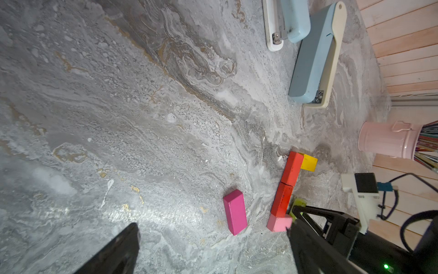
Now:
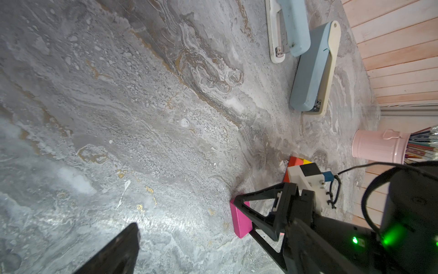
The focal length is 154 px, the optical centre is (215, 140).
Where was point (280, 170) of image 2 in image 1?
[278, 166]
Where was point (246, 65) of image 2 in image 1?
[239, 54]
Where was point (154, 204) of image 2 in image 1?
[141, 203]
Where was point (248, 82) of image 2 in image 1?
[241, 72]
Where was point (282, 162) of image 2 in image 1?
[280, 157]
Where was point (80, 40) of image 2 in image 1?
[47, 29]
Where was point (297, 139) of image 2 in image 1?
[297, 133]
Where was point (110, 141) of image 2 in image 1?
[89, 139]
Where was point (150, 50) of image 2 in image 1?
[129, 39]
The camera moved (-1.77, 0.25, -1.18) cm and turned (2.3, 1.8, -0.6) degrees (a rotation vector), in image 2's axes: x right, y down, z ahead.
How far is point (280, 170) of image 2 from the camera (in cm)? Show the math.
In image 1: (278, 166)
Lens distortion: small
Corrected for the turn = (278, 166) rotated by (-2.3, -1.8, 0.6) degrees = (273, 173)
Shift in x = 273 − 280 = -7 px, too small to triangulate
Estimated depth ≈ 29.9 cm
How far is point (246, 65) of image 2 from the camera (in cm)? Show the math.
In image 1: (239, 54)
Lens distortion: small, but non-square pixels can throw off triangulation
Estimated depth ≈ 22.0 cm
